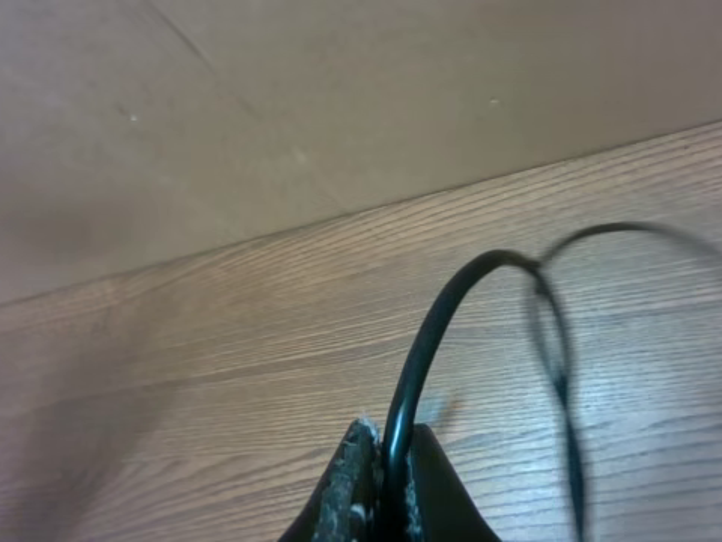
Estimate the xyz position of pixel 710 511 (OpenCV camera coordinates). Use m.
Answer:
(0.256, 0.176, 0.334)

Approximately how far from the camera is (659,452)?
14.18 inches

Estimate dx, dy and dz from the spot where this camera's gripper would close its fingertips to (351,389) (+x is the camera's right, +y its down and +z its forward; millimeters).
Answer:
(-17, 85, 403)

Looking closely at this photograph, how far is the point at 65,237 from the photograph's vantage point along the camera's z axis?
624 millimetres

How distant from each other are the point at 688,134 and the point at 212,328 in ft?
1.82

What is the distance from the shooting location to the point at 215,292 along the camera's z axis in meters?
0.63

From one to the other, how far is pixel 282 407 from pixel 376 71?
34.7cm

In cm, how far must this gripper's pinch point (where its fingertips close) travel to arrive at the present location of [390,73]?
34.8

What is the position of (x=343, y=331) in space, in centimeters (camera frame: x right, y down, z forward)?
(-1.7, 6.5, 52.6)

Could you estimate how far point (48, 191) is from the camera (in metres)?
0.54

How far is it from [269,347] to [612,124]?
0.42 meters

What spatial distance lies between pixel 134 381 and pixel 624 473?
0.56 m

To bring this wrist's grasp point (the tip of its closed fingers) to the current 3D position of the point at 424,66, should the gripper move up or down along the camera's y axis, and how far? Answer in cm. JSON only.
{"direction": "up", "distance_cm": 19.5}

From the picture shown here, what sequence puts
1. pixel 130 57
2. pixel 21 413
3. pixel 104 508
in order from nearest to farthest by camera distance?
pixel 130 57, pixel 104 508, pixel 21 413

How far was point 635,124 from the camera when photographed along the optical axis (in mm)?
433

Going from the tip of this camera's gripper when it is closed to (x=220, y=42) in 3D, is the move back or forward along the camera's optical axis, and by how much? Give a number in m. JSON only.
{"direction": "forward", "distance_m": 0.268}

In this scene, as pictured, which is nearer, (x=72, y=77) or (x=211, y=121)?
(x=72, y=77)

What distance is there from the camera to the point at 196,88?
403mm

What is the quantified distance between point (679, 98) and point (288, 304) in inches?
17.46

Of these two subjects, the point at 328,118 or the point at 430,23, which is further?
the point at 328,118

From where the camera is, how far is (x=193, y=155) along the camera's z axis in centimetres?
48.2

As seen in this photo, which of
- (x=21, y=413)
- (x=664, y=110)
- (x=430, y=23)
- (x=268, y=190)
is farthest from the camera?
(x=21, y=413)

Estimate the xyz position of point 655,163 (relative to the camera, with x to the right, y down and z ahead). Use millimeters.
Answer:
(280, -102, 439)

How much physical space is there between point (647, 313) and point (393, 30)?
31.0 centimetres

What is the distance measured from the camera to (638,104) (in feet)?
1.35

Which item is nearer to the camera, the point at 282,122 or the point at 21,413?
the point at 282,122

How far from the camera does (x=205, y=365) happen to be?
1.948 ft
